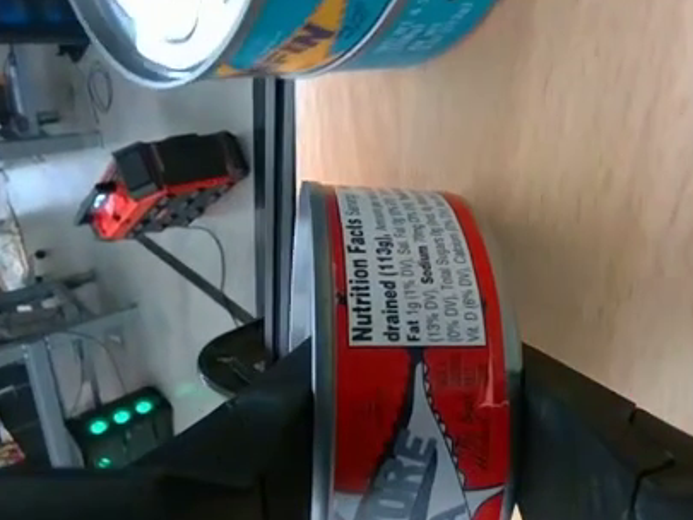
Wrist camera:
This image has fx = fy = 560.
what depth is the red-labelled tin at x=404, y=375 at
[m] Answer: Approx. 0.082 m.
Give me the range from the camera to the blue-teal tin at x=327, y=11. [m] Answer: Approx. 0.088 m.
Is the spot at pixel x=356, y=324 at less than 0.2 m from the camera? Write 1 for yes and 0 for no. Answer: 1
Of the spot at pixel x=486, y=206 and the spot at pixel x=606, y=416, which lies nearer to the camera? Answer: The spot at pixel x=606, y=416.
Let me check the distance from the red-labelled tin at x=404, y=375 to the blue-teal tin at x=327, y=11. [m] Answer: Approx. 0.058 m.
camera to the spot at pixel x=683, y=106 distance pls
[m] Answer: Approx. 0.092 m.
